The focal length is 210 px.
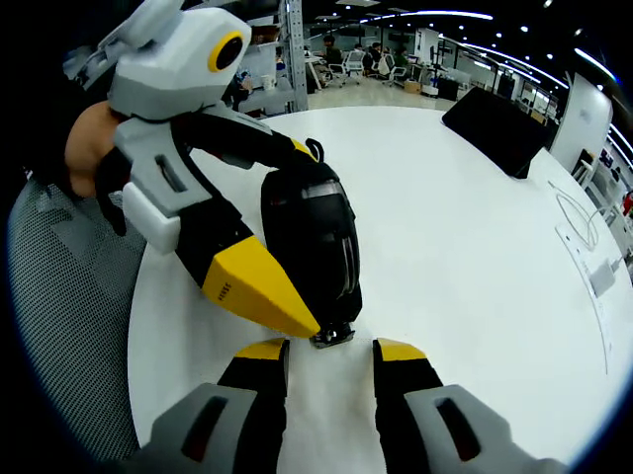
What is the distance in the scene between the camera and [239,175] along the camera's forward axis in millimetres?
257

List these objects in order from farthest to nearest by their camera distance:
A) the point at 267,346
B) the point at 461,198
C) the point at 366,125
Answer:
the point at 366,125 → the point at 461,198 → the point at 267,346

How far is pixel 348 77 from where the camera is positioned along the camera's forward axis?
12.293ft

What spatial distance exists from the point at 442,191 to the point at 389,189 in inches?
2.81

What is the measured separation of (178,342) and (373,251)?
0.604ft

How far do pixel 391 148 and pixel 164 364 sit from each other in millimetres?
379

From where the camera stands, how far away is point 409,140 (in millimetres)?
304

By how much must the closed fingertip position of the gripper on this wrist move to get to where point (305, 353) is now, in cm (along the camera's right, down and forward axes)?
(-1.7, 1.3, 0.1)

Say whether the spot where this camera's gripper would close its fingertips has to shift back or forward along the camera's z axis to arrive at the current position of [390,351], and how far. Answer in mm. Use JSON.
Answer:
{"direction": "back", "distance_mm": 39}

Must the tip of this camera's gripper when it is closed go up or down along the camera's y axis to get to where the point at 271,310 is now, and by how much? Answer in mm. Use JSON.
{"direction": "up", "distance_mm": 37}

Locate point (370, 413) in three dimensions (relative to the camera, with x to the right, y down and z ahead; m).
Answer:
(0.029, 0.109, 0.098)

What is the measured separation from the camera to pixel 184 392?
3.98 inches

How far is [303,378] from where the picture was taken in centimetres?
11.6

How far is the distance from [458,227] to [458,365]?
5.42 inches

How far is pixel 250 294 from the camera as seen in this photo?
0.067 metres

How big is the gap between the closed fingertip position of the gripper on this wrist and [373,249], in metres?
0.084

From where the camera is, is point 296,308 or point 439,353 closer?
point 296,308

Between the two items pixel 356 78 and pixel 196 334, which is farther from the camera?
pixel 356 78

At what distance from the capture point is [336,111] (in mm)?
400

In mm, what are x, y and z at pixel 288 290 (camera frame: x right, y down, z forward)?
(-14, 18, 76)

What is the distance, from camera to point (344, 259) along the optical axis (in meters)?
0.092

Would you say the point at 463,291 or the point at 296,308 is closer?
the point at 296,308

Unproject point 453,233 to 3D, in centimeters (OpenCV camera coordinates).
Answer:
(12.9, -0.9, 18.3)

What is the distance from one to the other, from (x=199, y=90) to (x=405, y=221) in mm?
200

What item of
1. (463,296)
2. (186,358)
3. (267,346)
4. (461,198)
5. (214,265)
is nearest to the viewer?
(214,265)

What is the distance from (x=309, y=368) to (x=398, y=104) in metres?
3.604

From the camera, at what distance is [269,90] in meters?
0.799
